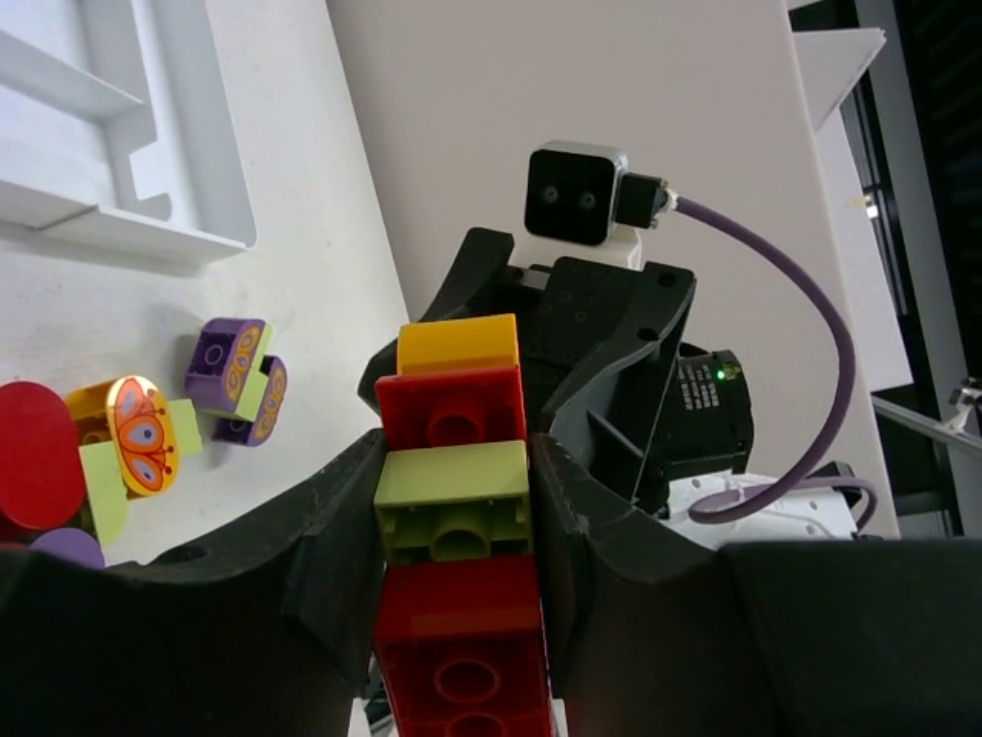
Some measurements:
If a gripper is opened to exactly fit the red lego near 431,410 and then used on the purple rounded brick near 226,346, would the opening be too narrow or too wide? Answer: Too narrow
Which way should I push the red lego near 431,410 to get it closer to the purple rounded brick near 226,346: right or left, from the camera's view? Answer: Left
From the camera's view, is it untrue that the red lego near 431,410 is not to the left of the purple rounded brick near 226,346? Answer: No
